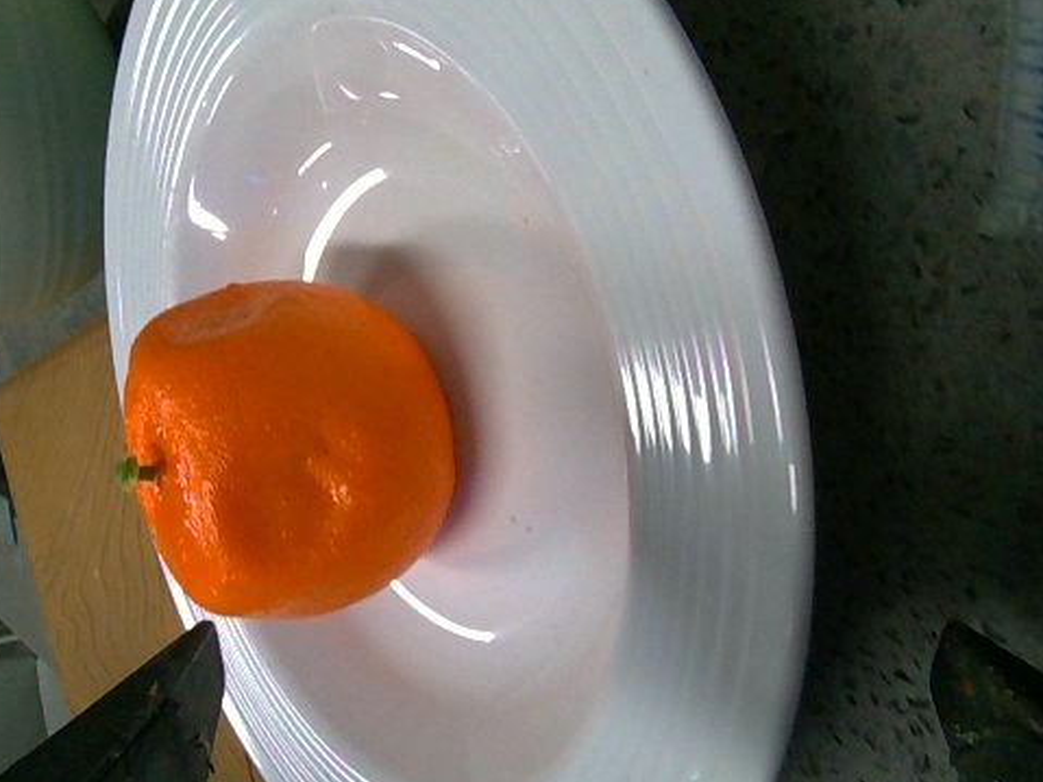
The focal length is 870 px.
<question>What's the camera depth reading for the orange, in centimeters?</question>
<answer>15.2</answer>
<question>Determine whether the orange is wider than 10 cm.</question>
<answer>No.</answer>
